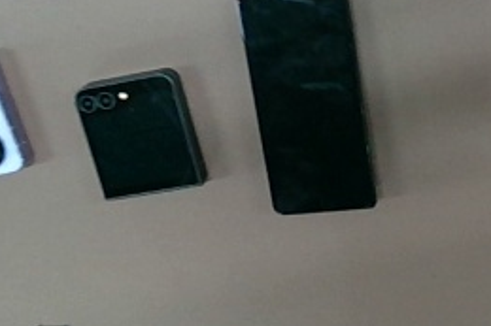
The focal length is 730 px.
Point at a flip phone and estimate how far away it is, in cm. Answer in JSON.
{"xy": [138, 136], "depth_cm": 49.3}
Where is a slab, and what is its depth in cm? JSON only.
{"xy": [310, 95], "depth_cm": 47.1}
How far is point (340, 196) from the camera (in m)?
0.489
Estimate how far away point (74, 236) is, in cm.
53.5
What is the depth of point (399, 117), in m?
0.488
